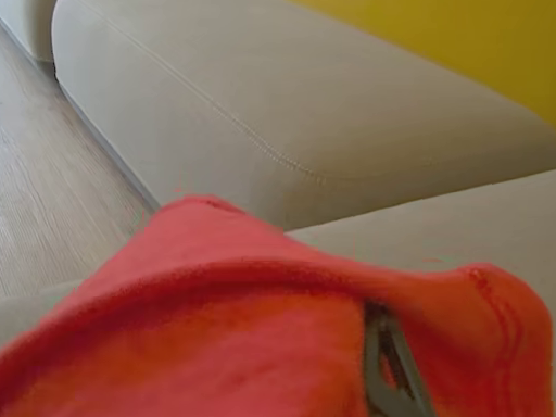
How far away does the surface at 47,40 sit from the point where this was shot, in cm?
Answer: Estimated at 150.8 centimetres.
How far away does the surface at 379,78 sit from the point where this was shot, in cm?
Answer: Estimated at 82.7 centimetres.
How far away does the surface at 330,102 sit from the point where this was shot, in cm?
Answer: Estimated at 73.0 centimetres.
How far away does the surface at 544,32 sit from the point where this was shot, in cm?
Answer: Estimated at 84.7 centimetres.
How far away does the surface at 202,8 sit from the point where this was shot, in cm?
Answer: Estimated at 111.3 centimetres.
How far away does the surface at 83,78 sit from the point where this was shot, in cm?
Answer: Estimated at 122.1 centimetres.
